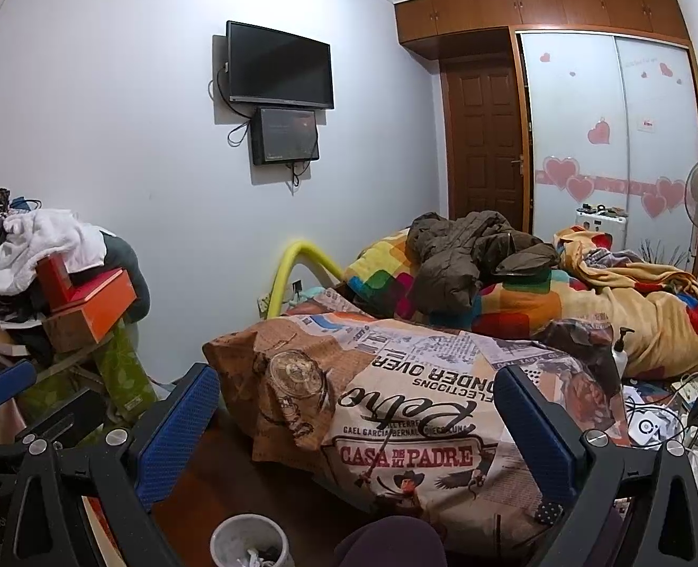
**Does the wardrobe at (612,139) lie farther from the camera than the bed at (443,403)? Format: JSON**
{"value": true}

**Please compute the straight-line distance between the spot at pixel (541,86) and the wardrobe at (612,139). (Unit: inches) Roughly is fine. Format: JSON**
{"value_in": 26}

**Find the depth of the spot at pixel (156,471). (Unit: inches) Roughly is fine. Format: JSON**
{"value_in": 3}

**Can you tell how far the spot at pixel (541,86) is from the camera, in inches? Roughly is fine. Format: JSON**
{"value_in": 71}

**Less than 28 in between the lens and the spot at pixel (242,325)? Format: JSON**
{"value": false}

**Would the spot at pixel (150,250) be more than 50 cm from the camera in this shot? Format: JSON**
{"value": true}

